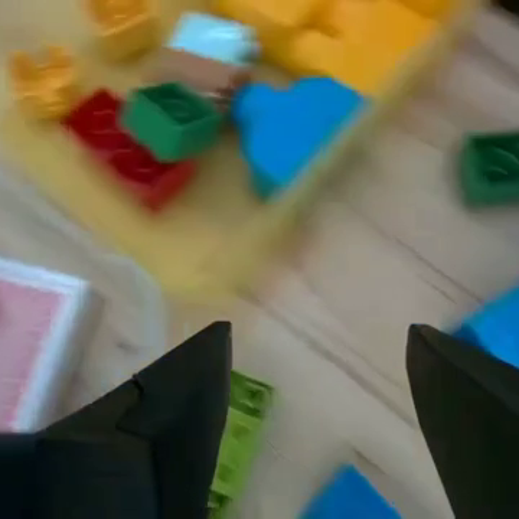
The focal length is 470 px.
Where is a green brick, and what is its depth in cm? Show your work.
Position in the image: (172, 120)
Edge pixels: (138, 90), (205, 149)
Span in pixels = √((205 - 138)² + (149 - 90)²) = 89 px
True span ≈ 4.1 cm
Depth = focal length · true span / span in pixels = 470 · 4.1 / 89 = 21.7 cm
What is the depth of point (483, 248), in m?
0.244
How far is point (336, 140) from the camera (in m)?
0.224
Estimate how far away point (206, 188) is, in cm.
25.1
